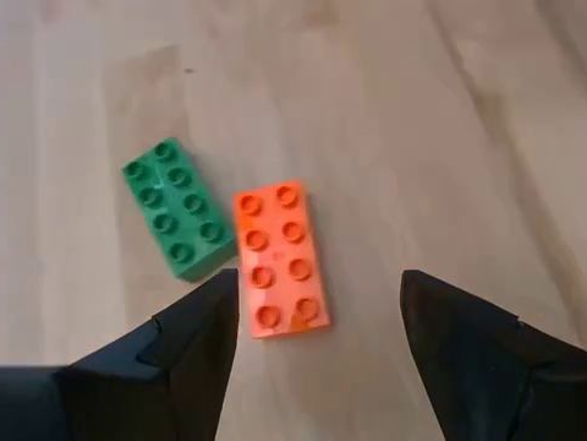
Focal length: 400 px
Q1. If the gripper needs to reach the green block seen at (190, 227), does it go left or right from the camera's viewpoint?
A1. left

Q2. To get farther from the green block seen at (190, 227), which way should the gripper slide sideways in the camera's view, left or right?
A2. right

